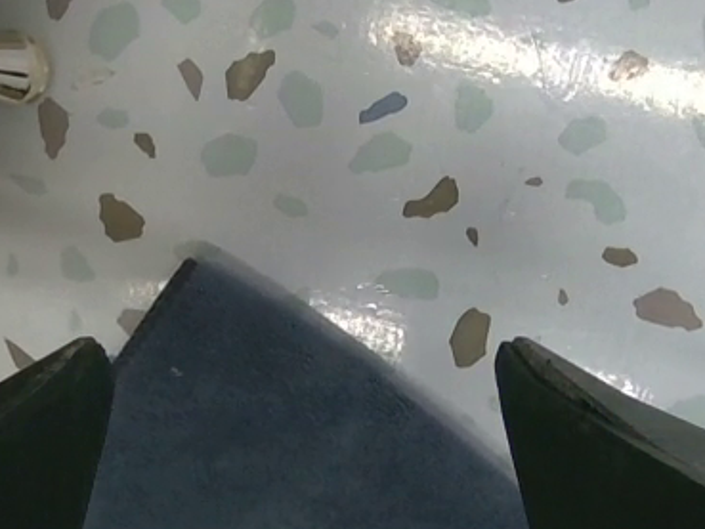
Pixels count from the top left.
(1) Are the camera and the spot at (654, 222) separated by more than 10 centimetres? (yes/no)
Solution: Yes.
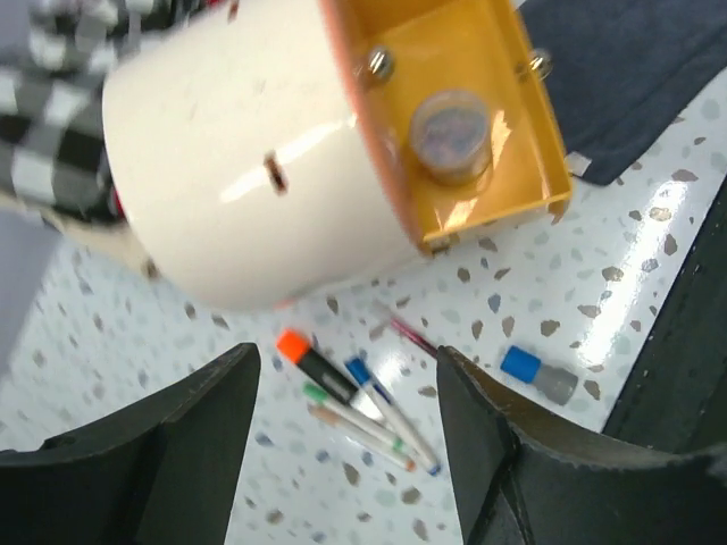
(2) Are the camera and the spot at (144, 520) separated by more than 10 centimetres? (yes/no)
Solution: No.
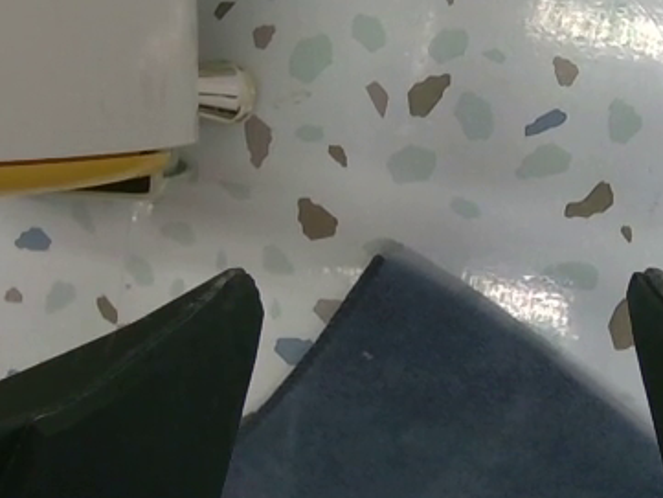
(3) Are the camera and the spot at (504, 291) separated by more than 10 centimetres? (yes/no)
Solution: Yes.
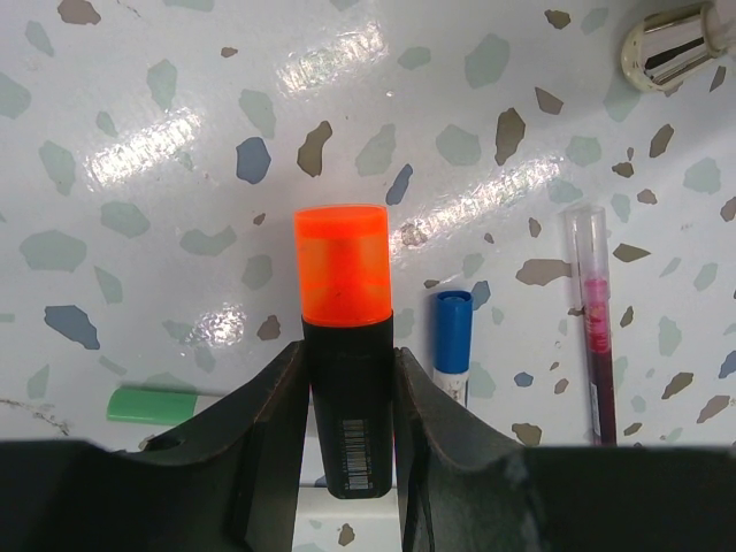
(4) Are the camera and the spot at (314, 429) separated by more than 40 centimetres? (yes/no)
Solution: No.
